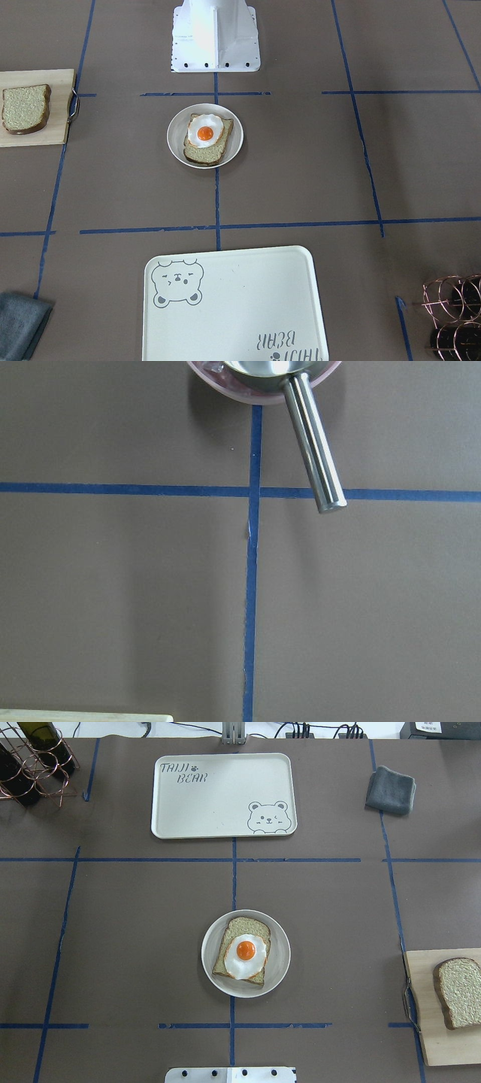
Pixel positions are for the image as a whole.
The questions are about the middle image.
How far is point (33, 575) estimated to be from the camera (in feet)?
1.171

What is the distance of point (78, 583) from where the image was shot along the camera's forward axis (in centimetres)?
35.4

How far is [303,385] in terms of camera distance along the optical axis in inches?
9.13

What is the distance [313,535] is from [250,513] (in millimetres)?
66

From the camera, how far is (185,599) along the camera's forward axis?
1.142 feet

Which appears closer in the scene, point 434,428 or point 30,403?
point 434,428

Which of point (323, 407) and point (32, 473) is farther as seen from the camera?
point (32, 473)

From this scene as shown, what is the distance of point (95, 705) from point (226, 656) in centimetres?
14.8

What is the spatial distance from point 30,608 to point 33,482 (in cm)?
12.9

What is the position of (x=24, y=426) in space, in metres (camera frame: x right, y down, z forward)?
(-0.219, -0.115, 0.349)

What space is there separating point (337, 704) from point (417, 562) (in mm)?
160

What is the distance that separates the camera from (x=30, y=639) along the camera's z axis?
361mm

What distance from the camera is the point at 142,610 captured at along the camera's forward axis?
0.352 m

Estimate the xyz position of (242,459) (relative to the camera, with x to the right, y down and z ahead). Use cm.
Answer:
(0.1, -7.8, 33.7)

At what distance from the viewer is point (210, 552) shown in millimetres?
344

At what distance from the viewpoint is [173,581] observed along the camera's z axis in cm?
34.8

